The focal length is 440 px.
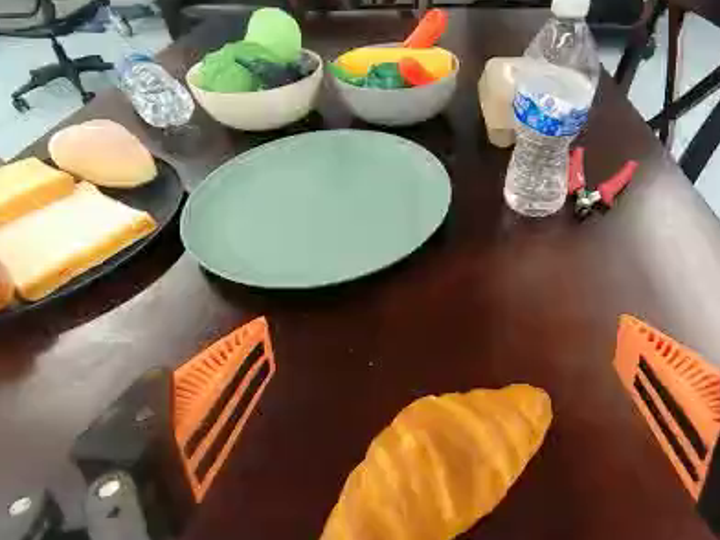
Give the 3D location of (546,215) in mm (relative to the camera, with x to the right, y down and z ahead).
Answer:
(179, -52, 396)

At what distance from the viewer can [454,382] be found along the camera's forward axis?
0.289 m

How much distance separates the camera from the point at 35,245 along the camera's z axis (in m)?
0.421

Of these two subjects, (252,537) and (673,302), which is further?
(673,302)

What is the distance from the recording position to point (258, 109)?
53.3 centimetres

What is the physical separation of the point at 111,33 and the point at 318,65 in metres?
3.861

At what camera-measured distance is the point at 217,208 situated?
44.4 centimetres

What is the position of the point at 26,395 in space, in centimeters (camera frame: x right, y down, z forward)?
(-21.5, 8.1, 33.4)

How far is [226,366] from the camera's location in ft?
0.520

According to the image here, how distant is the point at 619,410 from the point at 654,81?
263.0 centimetres

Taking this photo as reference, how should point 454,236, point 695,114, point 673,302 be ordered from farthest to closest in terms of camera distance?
point 695,114 > point 454,236 > point 673,302

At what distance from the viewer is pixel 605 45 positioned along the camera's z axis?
2525mm

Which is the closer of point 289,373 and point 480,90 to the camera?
point 289,373

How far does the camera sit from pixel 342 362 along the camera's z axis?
31.4 centimetres

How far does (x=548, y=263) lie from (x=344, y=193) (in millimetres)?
213

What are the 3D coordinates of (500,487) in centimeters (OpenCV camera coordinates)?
(7.0, 10.9, 21.6)

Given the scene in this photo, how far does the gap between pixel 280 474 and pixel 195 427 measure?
14.6 centimetres

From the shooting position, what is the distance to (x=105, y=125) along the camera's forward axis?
0.490 metres

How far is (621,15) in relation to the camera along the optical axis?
7.930 ft

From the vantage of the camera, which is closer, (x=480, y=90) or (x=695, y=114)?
(x=480, y=90)

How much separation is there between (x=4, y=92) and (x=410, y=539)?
3.707 m

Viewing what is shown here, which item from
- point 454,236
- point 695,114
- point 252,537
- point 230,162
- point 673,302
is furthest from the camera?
point 695,114

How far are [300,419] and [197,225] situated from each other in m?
0.218
